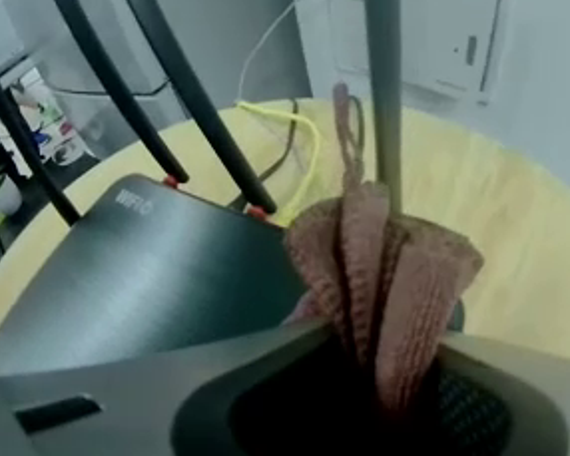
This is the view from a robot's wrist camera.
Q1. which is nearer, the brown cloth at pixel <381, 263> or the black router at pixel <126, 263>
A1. The nearer one is the brown cloth.

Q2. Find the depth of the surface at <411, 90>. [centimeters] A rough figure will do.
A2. Looks like 49 cm.

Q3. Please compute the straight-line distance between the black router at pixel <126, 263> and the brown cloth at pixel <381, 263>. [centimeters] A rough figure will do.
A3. Roughly 16 cm in a straight line.

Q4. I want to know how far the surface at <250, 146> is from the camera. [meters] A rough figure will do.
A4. I'd say 0.29 m.

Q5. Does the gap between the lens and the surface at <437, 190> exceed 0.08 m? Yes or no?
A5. Yes

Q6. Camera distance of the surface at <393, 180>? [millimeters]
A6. 118 mm, roughly.

